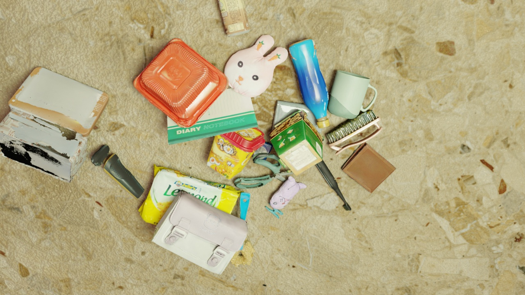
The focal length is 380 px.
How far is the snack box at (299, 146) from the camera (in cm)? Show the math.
Edges: (282, 120), (312, 165)
Real size across the line of sight ≈ 13.4 cm
Size in pixels = √((312 − 282)² + (165 − 120)²) = 54 px
Depth = focal length × real size ÷ size in pixels = 380 × 13.4 ÷ 54 = 94.3 cm
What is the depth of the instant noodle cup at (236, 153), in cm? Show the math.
Edges: (256, 127), (218, 172)
Real size across the line of sight ≈ 14.8 cm
Size in pixels = √((256 − 218)² + (172 − 127)²) = 59 px
Depth = focal length × real size ÷ size in pixels = 380 × 14.8 ÷ 59 = 95.3 cm
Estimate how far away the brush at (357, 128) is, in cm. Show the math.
Edges: (328, 144), (380, 119)
Real size across the line of sight ≈ 15.2 cm
Size in pixels = √((380 − 328)² + (144 − 119)²) = 58 px
Depth = focal length × real size ÷ size in pixels = 380 × 15.2 ÷ 58 = 99.6 cm
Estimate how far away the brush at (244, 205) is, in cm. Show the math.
Edges: (247, 192), (237, 266)
Real size across the line of sight ≈ 20.6 cm
Size in pixels = √((247 − 237)² + (266 − 192)²) = 75 px
Depth = focal length × real size ÷ size in pixels = 380 × 20.6 ÷ 75 = 104.4 cm
